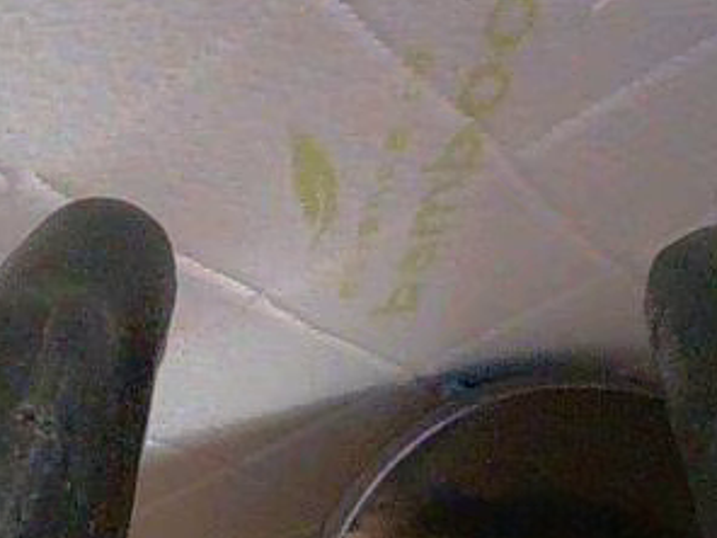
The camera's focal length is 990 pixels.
[request] I'm checking: the spot at pixel (357, 401) further than 30 cm from the camera? True or false?
[reply] True
[request] Camera distance of the spot at pixel (708, 76), in cm?
[reply] 28.8 cm
[request] Where along the depth axis is the spot at pixel (621, 93), counting from the camera, in cm?
[reply] 28.4 cm
